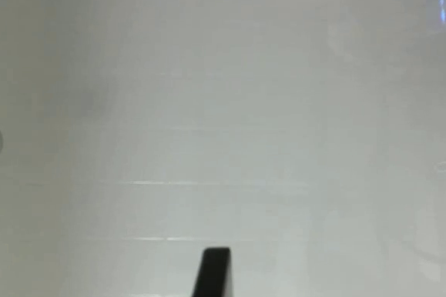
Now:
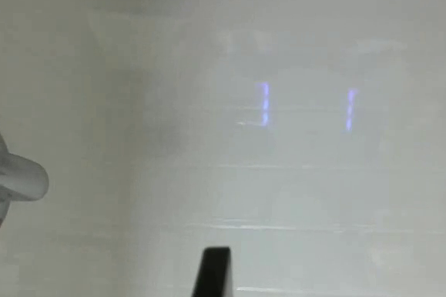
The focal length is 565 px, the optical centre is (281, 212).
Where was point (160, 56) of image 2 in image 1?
[85, 23]
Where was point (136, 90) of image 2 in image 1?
[63, 55]
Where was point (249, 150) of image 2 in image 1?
[174, 113]
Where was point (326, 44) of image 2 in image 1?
[242, 18]
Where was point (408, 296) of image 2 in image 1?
[316, 238]
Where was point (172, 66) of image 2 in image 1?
[97, 33]
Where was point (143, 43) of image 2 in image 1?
[68, 10]
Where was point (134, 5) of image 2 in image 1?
out of view
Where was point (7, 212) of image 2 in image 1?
out of view
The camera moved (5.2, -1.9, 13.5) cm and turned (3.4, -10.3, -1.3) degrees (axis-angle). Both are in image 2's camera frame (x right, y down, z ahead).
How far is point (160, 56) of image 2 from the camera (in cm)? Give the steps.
Match in image 1: (85, 23)
Lens distortion: small
Corrected for the turn = (85, 23) rotated by (-3.4, 10.3, 1.3) degrees = (199, 64)
Parallax in x = 199 - 160 = 39 px
Pixels from centre = 199 - 281 = -82 px
Depth = (focal length × move right - pixels from centre × move ahead) / parallax = (565 × 5.2 - (-82) × 13.5) / 39 = (2938 - (-1107)) / 39 = 4045 / 39 = 103.7 cm
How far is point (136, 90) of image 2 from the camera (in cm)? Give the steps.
Match in image 1: (63, 55)
Lens distortion: small
Corrected for the turn = (63, 55) rotated by (-3.4, 10.3, 1.3) degrees = (178, 94)
Parallax in x = 178 - 136 = 42 px
Pixels from centre = 178 - 281 = -103 px
Depth = (focal length × move right - pixels from centre × move ahead) / parallax = (565 × 5.2 - (-103) × 13.5) / 42 = (2938 - (-1390.5)) / 42 = 4328.5 / 42 = 103.1 cm
